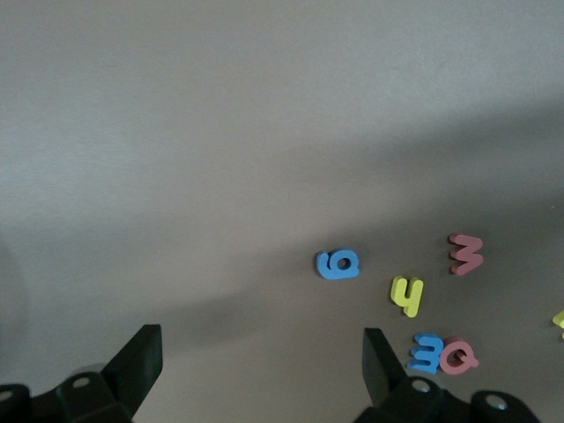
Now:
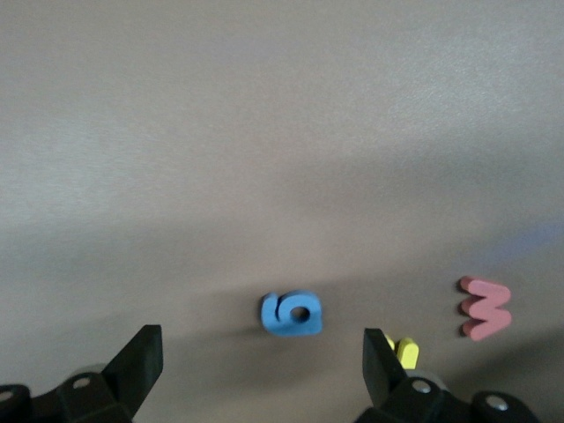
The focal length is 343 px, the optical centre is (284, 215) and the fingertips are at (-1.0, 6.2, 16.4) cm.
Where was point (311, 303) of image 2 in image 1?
[351, 255]
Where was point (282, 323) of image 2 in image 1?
[332, 270]
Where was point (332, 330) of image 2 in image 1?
[365, 274]
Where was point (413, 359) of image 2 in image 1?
[419, 292]
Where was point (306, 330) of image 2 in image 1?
[348, 274]
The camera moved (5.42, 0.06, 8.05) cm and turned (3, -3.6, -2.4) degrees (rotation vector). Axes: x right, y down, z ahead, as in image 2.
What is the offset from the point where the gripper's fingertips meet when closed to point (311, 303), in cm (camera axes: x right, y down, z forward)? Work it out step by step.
Match in image 1: (351, 255)
Lens distortion: small
Corrected for the turn = (351, 255) rotated by (-3, 3.6, 2.4) degrees = (372, 277)
Disparity in x = 372 - 311 = 61 px
Pixels from centre = 372 - 284 = 88 px
Depth = (focal length * move right - pixels from centre * move ahead) / disparity = (343 * 5.42 - 88 * 8.05) / 61 = (1859.06 - 708.4) / 61 = 1150.66 / 61 = 18.9 cm
Right of the camera = (x - centre x) * depth / focal length = (311 - 284) * 18.9 / 343 = 1.5 cm
Down from the camera = (y - centre y) * depth / focal length = (303 - 215) * 18.9 / 343 = 4.8 cm
Offset = (right, down, depth) - fingertips = (1.5, 4.8, 18.9) - (-1.0, 6.2, 16.4) = (2.5, -1.4, 2.5) cm
Between the fingers? no
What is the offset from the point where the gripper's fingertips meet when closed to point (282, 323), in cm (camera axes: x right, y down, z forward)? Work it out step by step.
Match in image 1: (332, 270)
Lens distortion: small
Corrected for the turn = (332, 270) rotated by (-3, 3.6, 2.4) degrees = (352, 292)
Disparity in x = 352 - 282 = 70 px
Pixels from centre = 352 - 284 = 68 px
Depth = (focal length * move right - pixels from centre * move ahead) / disparity = (343 * 5.42 - 68 * 8.05) / 70 = (1859.06 - 547.4) / 70 = 1311.66 / 70 = 18.7 cm
Right of the camera = (x - centre x) * depth / focal length = (282 - 284) * 18.7 / 343 = -0.1 cm
Down from the camera = (y - centre y) * depth / focal length = (323 - 215) * 18.7 / 343 = 5.9 cm
Offset = (right, down, depth) - fingertips = (-0.1, 5.9, 18.7) - (-1.0, 6.2, 16.4) = (0.9, -0.3, 2.3) cm
Between the fingers? no
